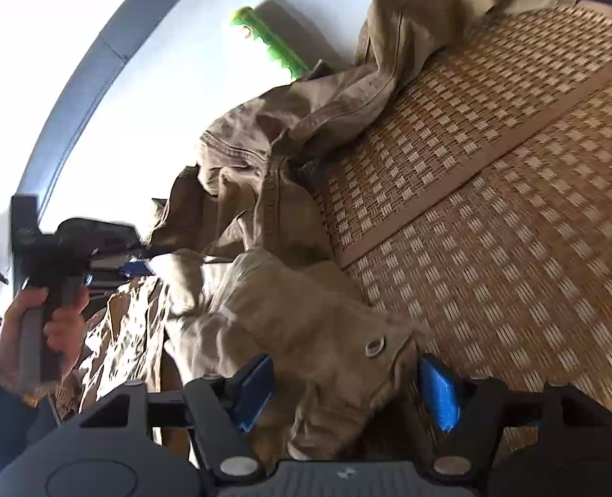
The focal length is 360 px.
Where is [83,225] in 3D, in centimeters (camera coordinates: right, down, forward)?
(-19.0, -2.2, 26.2)

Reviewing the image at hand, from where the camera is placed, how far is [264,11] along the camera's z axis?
1.789 ft

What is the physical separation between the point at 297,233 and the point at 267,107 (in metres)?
0.170

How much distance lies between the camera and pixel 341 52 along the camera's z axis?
584mm

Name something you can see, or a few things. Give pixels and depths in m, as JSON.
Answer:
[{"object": "woven mat", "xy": [555, 211], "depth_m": 0.157}]

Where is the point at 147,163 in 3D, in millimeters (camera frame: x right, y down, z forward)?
(-348, -189, 716)

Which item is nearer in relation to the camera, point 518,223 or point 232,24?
point 518,223

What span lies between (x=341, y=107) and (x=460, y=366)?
0.834 feet

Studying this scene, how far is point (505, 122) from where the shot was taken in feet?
0.699

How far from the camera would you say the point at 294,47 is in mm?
583

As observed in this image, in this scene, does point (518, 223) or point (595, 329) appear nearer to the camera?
point (595, 329)

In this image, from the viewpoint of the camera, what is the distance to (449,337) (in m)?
0.168

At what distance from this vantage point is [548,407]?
0.062 m

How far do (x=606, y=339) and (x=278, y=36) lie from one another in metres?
0.655

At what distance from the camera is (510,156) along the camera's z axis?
198 millimetres

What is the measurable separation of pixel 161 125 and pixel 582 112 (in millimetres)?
709

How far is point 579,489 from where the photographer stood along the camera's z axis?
0.036m
